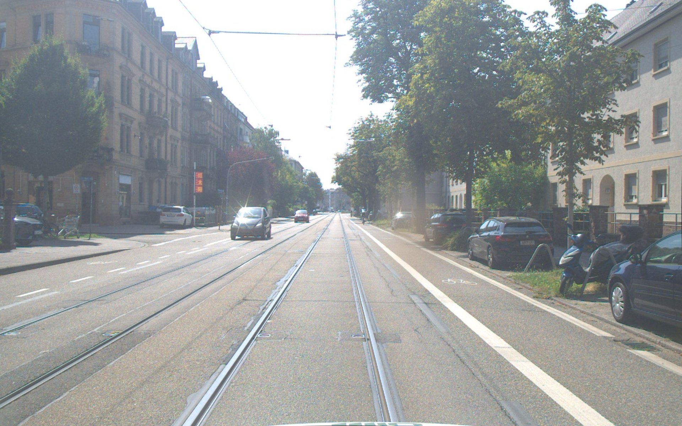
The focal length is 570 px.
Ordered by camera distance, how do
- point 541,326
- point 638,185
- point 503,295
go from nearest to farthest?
point 541,326 → point 503,295 → point 638,185

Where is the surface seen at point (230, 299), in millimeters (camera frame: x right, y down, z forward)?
(-1955, 1443, 9667)

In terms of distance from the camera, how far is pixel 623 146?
102ft

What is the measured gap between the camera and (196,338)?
6825mm

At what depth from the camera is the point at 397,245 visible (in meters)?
25.4

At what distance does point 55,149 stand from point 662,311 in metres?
26.4

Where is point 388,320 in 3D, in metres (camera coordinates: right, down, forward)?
(0.60, 1.51, 8.23)

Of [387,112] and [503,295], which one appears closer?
[503,295]

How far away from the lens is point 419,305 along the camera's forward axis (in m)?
9.69

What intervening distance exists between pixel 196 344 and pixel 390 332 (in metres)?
2.42

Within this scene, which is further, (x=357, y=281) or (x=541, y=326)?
(x=357, y=281)

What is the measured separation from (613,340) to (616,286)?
1.89 m

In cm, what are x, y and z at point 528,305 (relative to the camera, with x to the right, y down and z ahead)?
(328, 164, 1032)

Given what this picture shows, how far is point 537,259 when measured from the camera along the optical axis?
646 inches

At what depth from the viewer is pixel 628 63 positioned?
13.3m

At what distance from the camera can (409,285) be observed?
1235 centimetres

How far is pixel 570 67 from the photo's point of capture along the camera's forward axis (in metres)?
13.5

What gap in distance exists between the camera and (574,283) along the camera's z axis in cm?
1160

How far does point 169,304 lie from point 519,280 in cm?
825

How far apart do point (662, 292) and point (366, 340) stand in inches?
162

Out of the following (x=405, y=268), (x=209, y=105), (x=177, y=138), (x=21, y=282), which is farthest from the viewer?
(x=209, y=105)

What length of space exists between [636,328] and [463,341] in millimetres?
3169

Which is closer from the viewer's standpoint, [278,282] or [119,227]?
[278,282]
